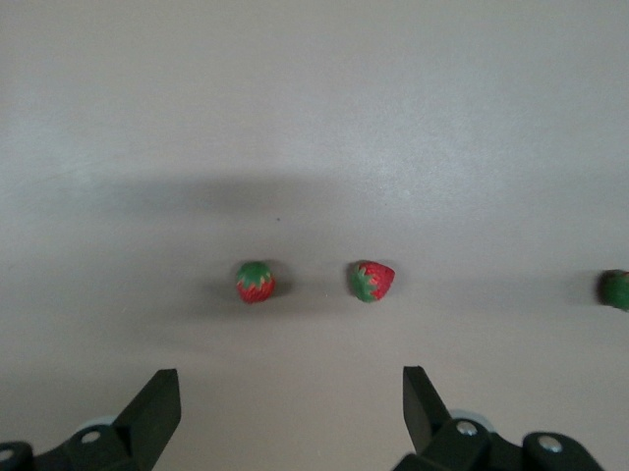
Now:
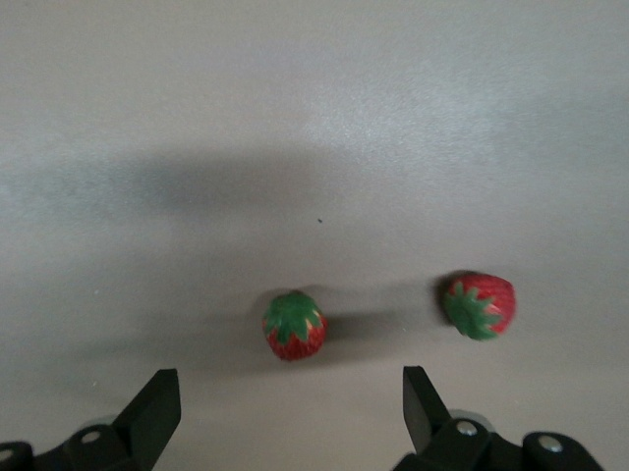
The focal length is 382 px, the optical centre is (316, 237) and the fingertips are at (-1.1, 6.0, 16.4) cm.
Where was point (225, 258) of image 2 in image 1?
[217, 238]
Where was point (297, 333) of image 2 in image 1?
[254, 283]
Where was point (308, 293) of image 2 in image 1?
[265, 264]
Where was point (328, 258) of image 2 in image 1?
[281, 243]
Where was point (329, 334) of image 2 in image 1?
[276, 291]
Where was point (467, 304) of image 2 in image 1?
[359, 278]
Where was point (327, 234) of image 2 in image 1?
[282, 228]
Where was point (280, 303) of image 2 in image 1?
[246, 266]
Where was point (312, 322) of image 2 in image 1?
[264, 279]
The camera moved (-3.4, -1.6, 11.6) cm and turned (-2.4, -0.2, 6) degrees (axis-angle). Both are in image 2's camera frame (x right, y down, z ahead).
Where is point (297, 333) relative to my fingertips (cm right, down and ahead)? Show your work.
Match in image 1: (254, 283)
Lens distortion: small
With the camera's turn undone = (254, 283) rotated by (2.4, 0.2, -6) degrees = (260, 273)
Disparity in y = 273 - 333 = -60 px
Pixels from centre = 273 - 237 = 36 px
Depth = (focal length × move down - pixels from centre × move ahead) / disparity = (382 × (-1.6) - 36 × 11.6) / (-60) = (-611.2 - 417.6) / (-60) = -1028.8 / (-60) = 17.1 cm
Right of the camera = (x - centre x) × depth / focal length = (297 - 316) × 17.1 / 382 = -0.9 cm
Down from the camera = (y - centre y) × depth / focal length = (333 - 237) × 17.1 / 382 = 4.3 cm
Offset = (right, down, depth) - fingertips = (-0.9, 4.3, 17.1) - (-1.1, 6.0, 16.4) = (0.2, -1.7, 0.7) cm
Between the fingers? maybe
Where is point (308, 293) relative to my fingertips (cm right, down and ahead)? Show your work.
Match in image 1: (265, 264)
Lens distortion: small
With the camera's turn undone = (265, 264) rotated by (2.4, 0.2, -6) degrees = (269, 253)
Disparity in y = 253 - 293 = -40 px
Pixels from centre = 253 - 237 = 16 px
Depth = (focal length × move down - pixels from centre × move ahead) / disparity = (382 × (-1.6) - 16 × 11.6) / (-40) = (-611.2 - 185.6) / (-40) = -796.8 / (-40) = 19.9 cm
Right of the camera = (x - centre x) × depth / focal length = (308 - 316) × 19.9 / 382 = -0.4 cm
Down from the camera = (y - centre y) × depth / focal length = (293 - 237) × 19.9 / 382 = 2.9 cm
Offset = (right, down, depth) - fingertips = (-0.4, 2.9, 19.9) - (-1.1, 6.0, 16.4) = (0.7, -3.1, 3.5) cm
Between the fingers? no
